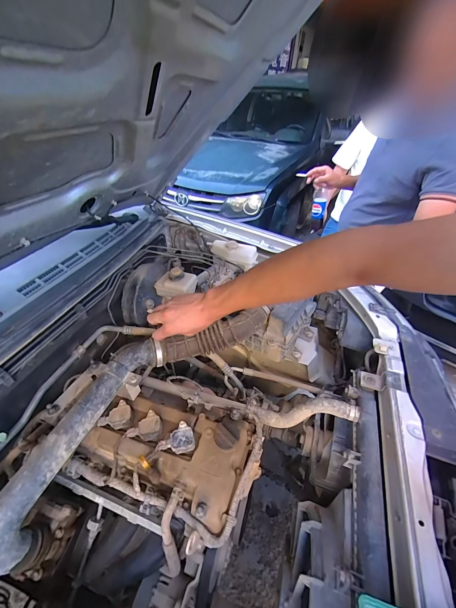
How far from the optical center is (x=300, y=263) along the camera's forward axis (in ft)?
1.147

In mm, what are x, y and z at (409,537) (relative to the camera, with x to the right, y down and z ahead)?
(275, 353, 386)

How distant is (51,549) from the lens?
1.590ft

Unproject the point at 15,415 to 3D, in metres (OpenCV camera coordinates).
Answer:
(-0.509, 0.268, 0.612)

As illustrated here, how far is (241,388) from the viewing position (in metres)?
0.799

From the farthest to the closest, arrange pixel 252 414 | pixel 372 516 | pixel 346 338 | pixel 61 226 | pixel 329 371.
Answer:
pixel 329 371 → pixel 346 338 → pixel 252 414 → pixel 61 226 → pixel 372 516

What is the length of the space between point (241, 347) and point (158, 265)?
421 millimetres

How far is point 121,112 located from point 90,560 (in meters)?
0.849

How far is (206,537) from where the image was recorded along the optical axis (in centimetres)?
46.7

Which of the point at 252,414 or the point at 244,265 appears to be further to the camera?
the point at 244,265

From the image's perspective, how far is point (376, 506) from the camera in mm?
433

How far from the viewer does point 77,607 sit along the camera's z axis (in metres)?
0.599

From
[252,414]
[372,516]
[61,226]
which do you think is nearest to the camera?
[372,516]

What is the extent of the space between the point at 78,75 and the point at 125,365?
0.526 m

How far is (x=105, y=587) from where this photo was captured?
515 mm

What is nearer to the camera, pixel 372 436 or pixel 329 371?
pixel 372 436

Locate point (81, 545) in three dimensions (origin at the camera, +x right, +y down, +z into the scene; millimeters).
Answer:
(-295, 487, 515)

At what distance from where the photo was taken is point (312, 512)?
0.546 meters

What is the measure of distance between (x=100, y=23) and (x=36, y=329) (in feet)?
1.610

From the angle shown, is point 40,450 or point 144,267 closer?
point 40,450

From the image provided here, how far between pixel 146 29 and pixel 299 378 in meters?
0.944

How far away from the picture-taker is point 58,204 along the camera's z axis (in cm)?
53.5

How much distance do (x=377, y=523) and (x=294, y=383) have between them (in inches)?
18.03
